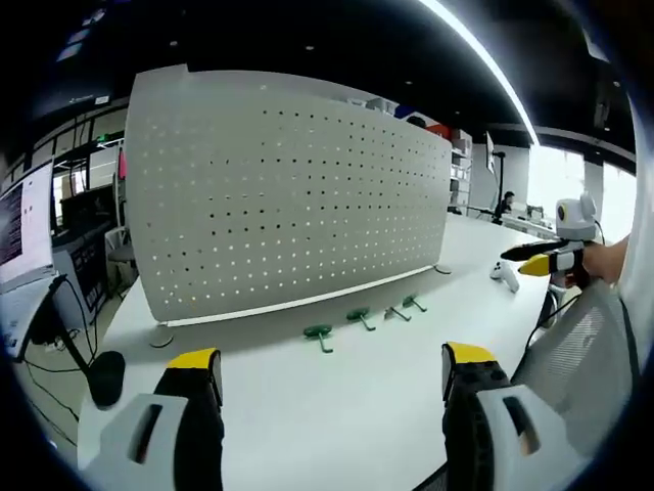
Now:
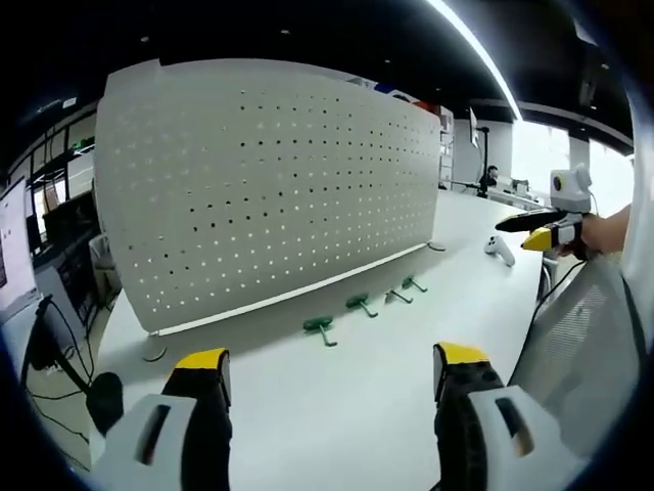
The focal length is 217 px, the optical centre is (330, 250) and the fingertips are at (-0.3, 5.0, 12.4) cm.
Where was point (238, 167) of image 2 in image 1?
[256, 180]
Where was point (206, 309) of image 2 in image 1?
[216, 307]
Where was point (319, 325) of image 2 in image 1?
[319, 333]
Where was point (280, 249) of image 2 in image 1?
[289, 259]
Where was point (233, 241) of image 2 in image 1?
[247, 248]
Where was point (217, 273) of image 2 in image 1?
[229, 275]
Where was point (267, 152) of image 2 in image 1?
[283, 170]
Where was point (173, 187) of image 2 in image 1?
[196, 193]
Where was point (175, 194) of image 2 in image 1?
[197, 199]
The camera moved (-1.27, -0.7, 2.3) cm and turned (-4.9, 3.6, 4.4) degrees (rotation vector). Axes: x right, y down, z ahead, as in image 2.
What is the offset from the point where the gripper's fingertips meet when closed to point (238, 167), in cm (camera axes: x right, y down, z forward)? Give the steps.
In image 1: (256, 180)
Lens distortion: too large to triangulate
Depth ≈ 25.6 cm
Right of the camera ≈ -12.2 cm
Down from the camera ≈ -11.1 cm
Offset = (right, down, depth) - fingertips = (-12.2, -11.1, 25.6) - (-0.3, 5.0, 12.4) = (-11.9, -16.1, 13.2) cm
Between the fingers? no
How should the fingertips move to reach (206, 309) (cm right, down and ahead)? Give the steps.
In image 1: (216, 307)
Lens distortion: too large to triangulate
Depth ≈ 29.1 cm
Right of the camera ≈ -19.3 cm
Down from the camera ≈ 9.3 cm
Offset = (right, down, depth) - fingertips = (-19.3, 9.3, 29.1) - (-0.3, 5.0, 12.4) = (-19.0, 4.3, 16.7) cm
Between the fingers? no
